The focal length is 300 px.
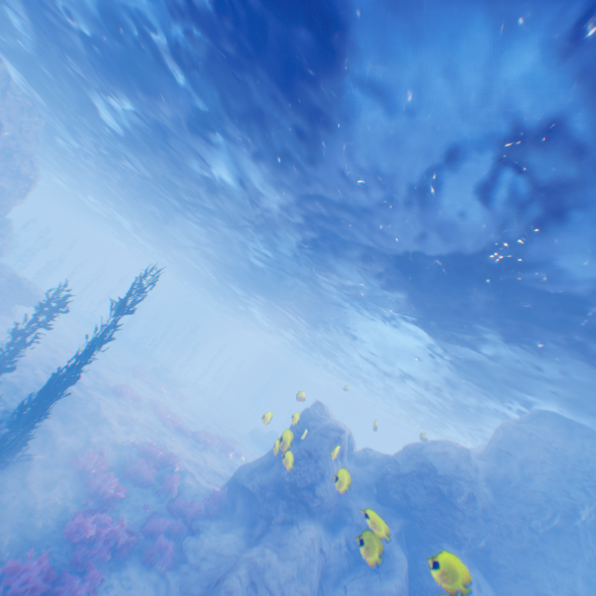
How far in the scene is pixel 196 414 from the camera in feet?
98.3

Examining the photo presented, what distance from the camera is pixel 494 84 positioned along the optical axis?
5.48m

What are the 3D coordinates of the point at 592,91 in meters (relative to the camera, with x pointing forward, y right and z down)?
(4.86, 4.81, -3.37)

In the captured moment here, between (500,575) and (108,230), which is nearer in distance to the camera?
(500,575)

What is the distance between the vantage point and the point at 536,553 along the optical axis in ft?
41.3

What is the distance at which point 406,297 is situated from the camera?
45.1 feet

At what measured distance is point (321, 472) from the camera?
12.1 m

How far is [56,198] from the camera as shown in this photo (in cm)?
5166

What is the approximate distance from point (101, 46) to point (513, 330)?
18.5 meters

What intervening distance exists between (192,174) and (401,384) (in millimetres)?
24045

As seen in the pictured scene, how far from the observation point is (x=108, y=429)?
52.4 feet

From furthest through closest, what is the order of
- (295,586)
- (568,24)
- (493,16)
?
1. (295,586)
2. (493,16)
3. (568,24)

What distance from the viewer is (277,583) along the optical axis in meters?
9.81

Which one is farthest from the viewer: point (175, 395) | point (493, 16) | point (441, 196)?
point (175, 395)

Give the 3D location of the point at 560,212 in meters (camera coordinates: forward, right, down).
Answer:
(6.76, 5.95, -1.93)

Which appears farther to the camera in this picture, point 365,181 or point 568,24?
point 365,181

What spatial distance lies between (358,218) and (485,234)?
4130 millimetres

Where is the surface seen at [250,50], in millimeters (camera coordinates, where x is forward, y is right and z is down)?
(7641, -1230, -6339)

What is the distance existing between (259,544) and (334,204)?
41.6ft

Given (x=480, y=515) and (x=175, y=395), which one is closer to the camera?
(x=480, y=515)

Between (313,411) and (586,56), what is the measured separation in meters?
15.1

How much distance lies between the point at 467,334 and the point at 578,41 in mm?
11173

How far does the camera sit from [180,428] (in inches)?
859
